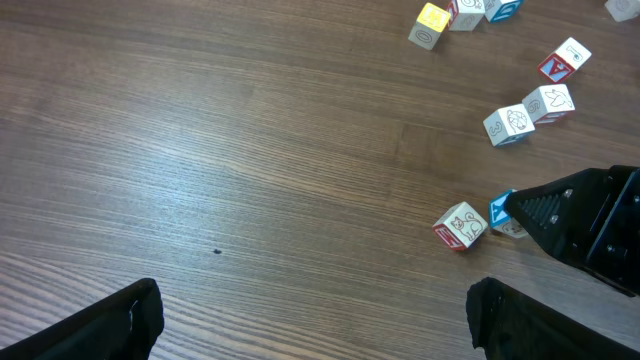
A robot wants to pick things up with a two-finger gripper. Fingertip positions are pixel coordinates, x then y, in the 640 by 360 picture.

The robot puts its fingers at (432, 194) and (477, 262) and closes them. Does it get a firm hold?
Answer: Yes

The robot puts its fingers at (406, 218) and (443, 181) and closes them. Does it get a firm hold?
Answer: No

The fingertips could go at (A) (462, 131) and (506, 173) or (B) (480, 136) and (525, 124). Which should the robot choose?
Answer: B

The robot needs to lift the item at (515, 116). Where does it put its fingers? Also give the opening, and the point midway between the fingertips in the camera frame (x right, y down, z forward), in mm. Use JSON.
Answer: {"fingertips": [[486, 105], [512, 158]], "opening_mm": 62, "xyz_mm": [188, -53, 338]}

